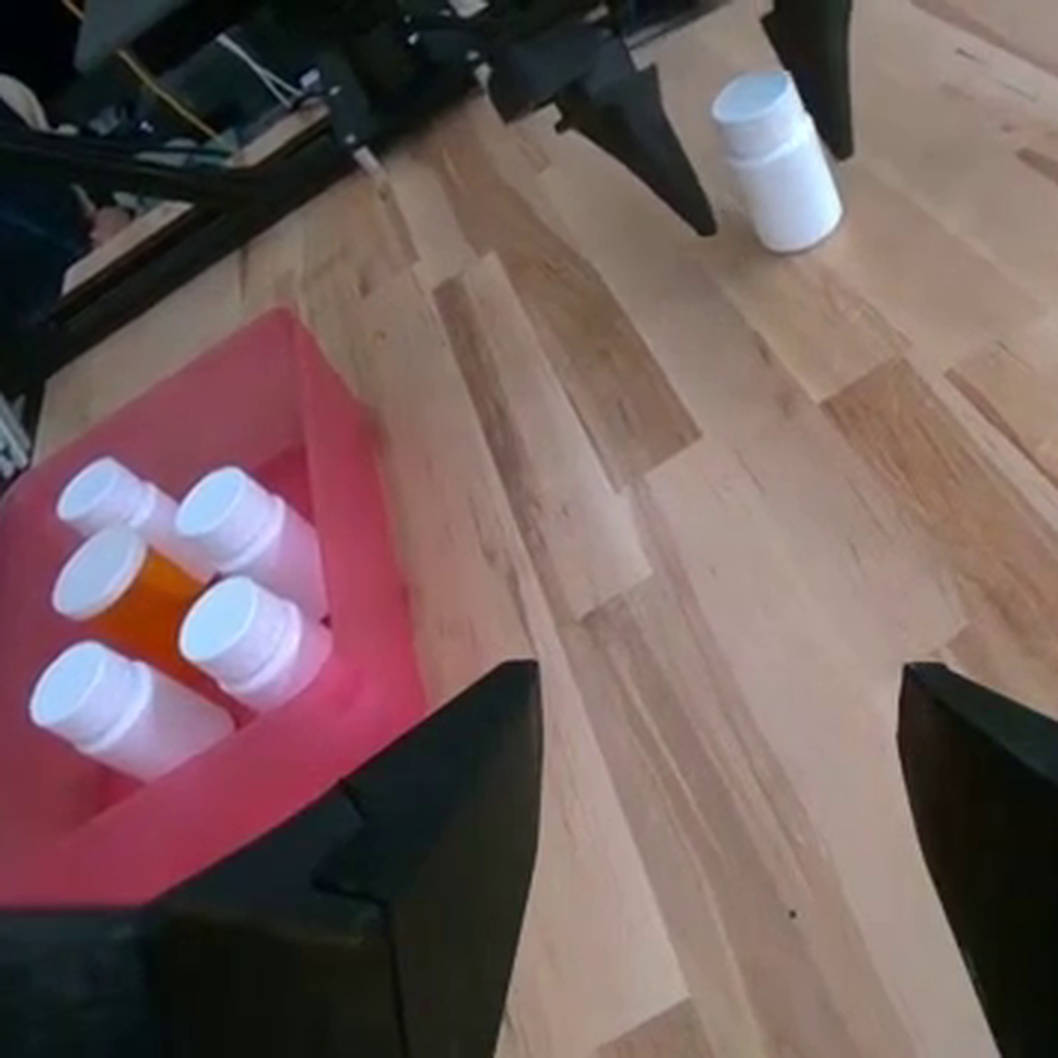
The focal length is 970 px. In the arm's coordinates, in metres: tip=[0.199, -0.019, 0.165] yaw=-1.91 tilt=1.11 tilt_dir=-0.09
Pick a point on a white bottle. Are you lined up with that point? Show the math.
White bottle: pixel (131, 719)
Where the gripper would land if lowered vertically: (1015, 1029)
Offset right in the image ≈ -0.289 m
Offset up in the image ≈ 0.124 m
Image right, in the arm's axes = (cos(yaw), sin(yaw)) = (cos(-1.91), sin(-1.91)) = (-0.333, -0.943)
Image up, in the arm's axes = (-sin(yaw), cos(yaw)) = (0.943, -0.333)
Move = offset right × image right + offset up × image up = -0.289 × (-0.333, -0.943) + 0.124 × (0.943, -0.333) = (0.213, 0.231) m
Goal = tip + move = (0.199, -0.019) + (0.213, 0.231) = (0.412, 0.212) m
Length of the move = √(0.213² + 0.231²) = 0.314 m
Lined up (within 0.02 m)? 0.314 ≥ 0.02, so no
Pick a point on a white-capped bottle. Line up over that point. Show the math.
White-capped bottle: pixel (110, 500)
Where the gripper would land if lowered vertically: (1015, 1029)
Offset right in the image ≈ -0.321 m
Offset up in the image ≈ 0.228 m
Image right, in the arm's axes = (cos(yaw), sin(yaw)) = (cos(-1.91), sin(-1.91)) = (-0.333, -0.943)
Image up, in the arm's axes = (-sin(yaw), cos(yaw)) = (0.943, -0.333)
Move = offset right × image right + offset up × image up = -0.321 × (-0.333, -0.943) + 0.228 × (0.943, -0.333) = (0.322, 0.227) m
Goal = tip + move = (0.199, -0.019) + (0.322, 0.227) = (0.521, 0.208) m
Length of the move = √(0.322² + 0.227²) = 0.394 m
Lined up to begin with (within 0.02 m)? 0.394 ≥ 0.02, so no
